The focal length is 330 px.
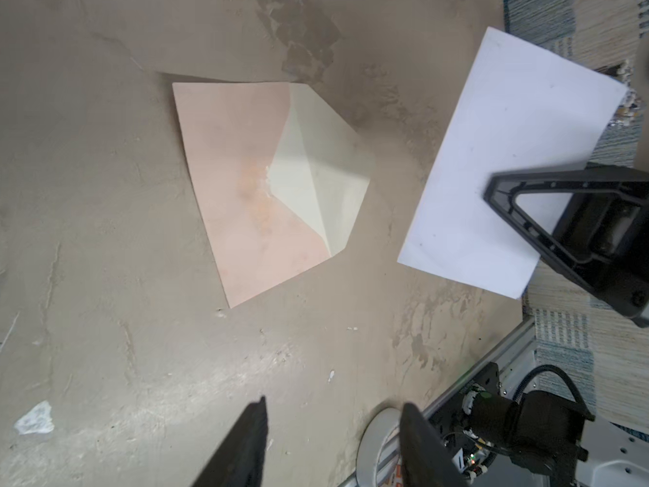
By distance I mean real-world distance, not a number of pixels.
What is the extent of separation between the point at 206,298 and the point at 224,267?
1.02 inches

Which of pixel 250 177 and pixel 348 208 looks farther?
pixel 348 208

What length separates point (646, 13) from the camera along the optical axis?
50.6cm

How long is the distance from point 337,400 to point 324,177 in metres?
0.21

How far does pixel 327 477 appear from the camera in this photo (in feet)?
1.08

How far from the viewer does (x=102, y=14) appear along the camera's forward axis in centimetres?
20.8

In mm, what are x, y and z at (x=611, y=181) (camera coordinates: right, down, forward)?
(153, -31, 169)

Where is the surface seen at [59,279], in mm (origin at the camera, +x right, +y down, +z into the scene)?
(-157, 20, 198)

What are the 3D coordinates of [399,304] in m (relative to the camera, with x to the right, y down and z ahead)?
(0.092, 0.070, 0.402)

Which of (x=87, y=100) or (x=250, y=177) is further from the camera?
(x=250, y=177)

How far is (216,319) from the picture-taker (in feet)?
0.85

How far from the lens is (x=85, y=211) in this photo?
0.674ft

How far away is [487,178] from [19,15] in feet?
0.92

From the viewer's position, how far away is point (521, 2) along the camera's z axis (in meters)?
0.64

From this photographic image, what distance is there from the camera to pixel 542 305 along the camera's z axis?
2.266 feet

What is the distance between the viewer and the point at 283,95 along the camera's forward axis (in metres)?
0.29

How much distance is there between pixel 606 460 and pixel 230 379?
0.41 metres

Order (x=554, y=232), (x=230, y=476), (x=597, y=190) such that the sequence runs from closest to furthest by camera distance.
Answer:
(x=230, y=476) < (x=597, y=190) < (x=554, y=232)

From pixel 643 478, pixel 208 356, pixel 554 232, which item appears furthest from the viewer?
pixel 643 478

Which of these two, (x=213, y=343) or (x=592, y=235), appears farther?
(x=213, y=343)

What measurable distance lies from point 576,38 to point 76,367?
83.5 centimetres

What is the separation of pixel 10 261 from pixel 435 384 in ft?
1.50

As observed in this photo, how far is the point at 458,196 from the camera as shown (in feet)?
0.61
